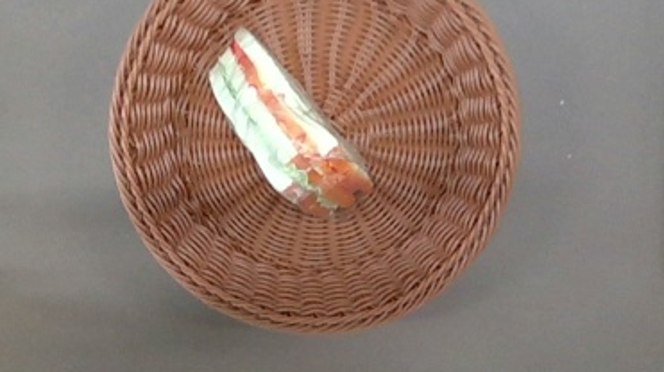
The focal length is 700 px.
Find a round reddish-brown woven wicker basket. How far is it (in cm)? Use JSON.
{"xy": [385, 40], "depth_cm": 51.9}
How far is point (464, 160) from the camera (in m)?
0.53
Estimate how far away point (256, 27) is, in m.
0.52
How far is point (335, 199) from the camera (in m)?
0.51
